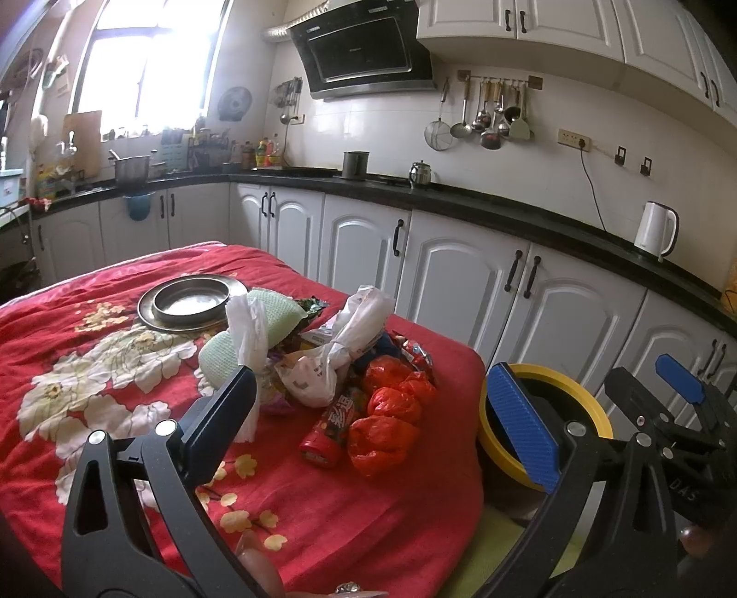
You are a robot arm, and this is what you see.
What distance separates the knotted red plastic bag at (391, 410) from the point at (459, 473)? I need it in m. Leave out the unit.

0.105

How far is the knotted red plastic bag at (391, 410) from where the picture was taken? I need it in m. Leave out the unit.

0.234

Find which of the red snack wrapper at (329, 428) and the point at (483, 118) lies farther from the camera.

point at (483, 118)

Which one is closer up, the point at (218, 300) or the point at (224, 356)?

point at (224, 356)

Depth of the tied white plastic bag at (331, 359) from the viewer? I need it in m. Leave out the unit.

0.286

